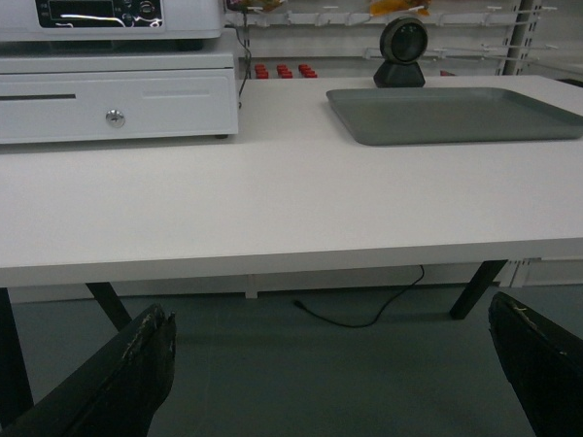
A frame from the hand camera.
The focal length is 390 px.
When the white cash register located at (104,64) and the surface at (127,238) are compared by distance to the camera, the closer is the surface at (127,238).
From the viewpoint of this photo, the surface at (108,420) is 7.2 cm away.
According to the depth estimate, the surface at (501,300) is 9.6 cm from the camera.
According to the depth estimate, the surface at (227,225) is 34.8 cm from the camera.
